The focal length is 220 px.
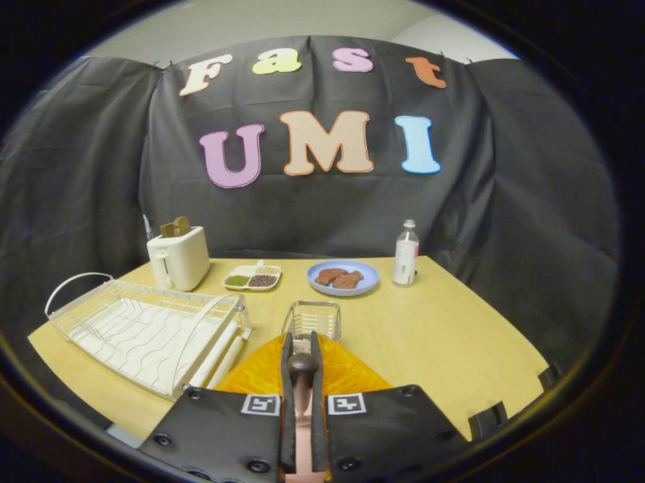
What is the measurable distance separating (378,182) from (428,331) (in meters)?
0.674

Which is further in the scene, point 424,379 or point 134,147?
point 134,147

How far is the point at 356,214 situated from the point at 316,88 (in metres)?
0.677

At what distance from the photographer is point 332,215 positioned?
0.893 metres

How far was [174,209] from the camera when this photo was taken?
2.855 ft

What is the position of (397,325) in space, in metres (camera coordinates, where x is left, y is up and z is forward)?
(-0.163, -0.201, 0.418)

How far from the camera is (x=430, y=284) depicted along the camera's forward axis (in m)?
0.577

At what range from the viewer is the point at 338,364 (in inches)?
3.86

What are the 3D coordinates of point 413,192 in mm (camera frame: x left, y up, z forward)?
(-383, 234, 846)

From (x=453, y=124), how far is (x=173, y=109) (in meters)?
1.362

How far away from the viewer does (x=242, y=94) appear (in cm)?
73.0

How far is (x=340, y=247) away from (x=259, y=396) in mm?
871

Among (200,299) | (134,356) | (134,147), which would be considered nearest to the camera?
(134,356)

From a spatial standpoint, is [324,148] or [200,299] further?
[324,148]

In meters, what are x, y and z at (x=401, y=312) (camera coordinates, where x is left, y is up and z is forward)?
(-0.184, -0.184, 0.457)

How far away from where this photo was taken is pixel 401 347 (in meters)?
0.348

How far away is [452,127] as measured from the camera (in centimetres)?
74.6

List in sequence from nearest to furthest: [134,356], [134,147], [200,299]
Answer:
[134,356] < [200,299] < [134,147]

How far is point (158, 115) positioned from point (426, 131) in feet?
4.308

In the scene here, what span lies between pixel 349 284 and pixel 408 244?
0.650 ft

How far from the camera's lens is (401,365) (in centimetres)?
30.3

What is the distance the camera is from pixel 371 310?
47.8cm
